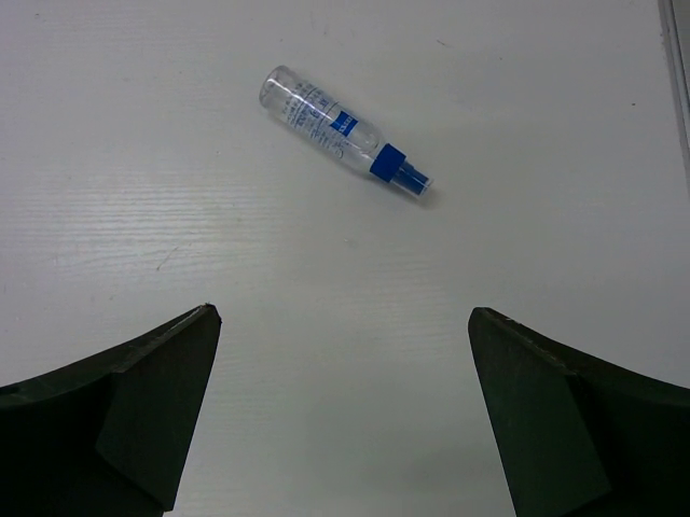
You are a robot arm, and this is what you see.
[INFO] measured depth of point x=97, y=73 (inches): 11.9
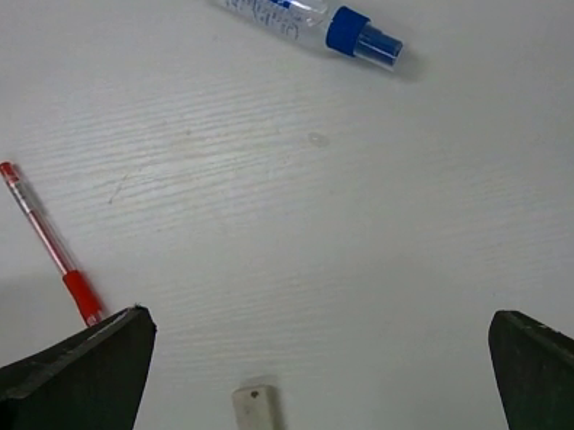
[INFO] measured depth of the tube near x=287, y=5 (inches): 12.0
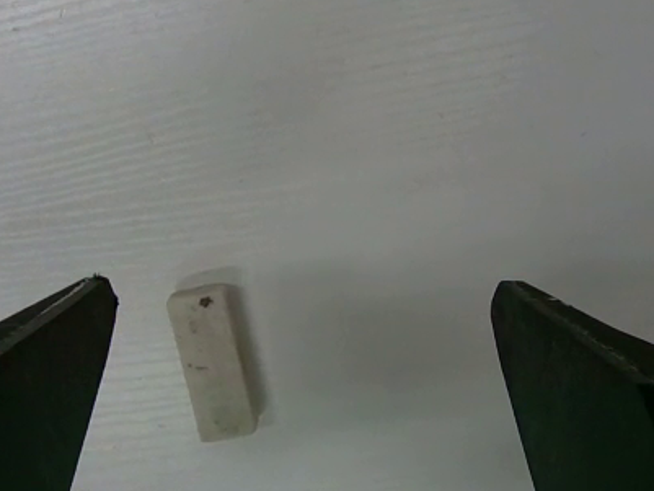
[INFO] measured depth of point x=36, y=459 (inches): 4.4
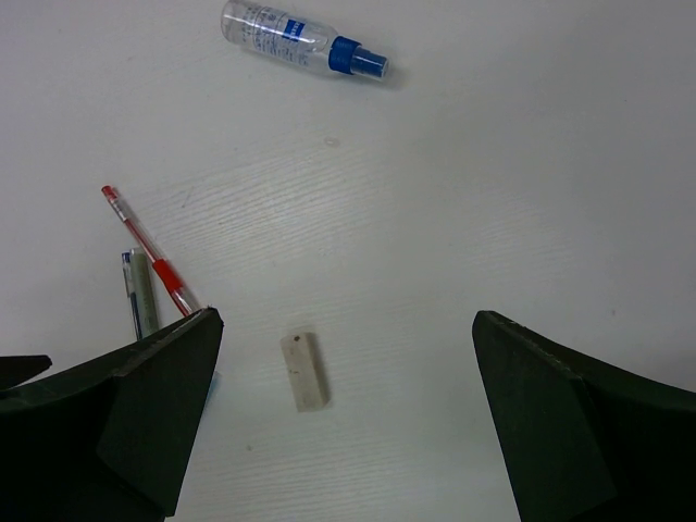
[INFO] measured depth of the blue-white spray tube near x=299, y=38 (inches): 11.6
